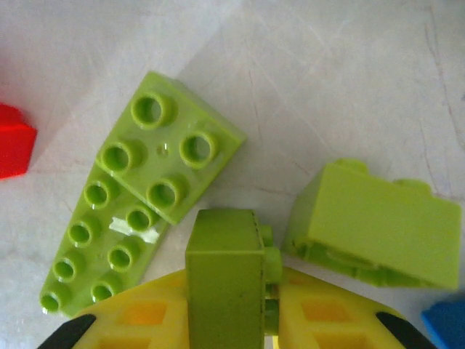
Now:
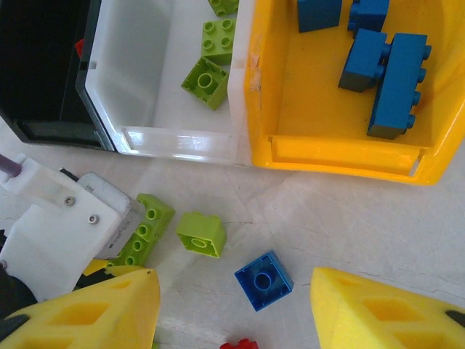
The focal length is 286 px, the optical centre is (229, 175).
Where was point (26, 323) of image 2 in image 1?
on the gripper
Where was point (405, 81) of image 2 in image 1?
out of view
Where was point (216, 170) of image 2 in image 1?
[401, 31]
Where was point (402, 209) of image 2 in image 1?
out of view
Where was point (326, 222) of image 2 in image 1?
out of view
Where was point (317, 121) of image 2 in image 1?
out of view
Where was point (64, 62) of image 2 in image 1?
out of view
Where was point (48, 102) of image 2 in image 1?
out of view
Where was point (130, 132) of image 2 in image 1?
out of view
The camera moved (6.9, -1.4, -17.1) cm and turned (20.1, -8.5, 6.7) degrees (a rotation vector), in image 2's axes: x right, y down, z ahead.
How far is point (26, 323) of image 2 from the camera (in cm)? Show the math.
Same point in image 1: it moves with the camera, so can't triangulate
Depth ≈ 6.0 cm
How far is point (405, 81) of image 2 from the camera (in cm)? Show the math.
Same point in image 1: out of view, so can't triangulate
Depth ≈ 18.4 cm
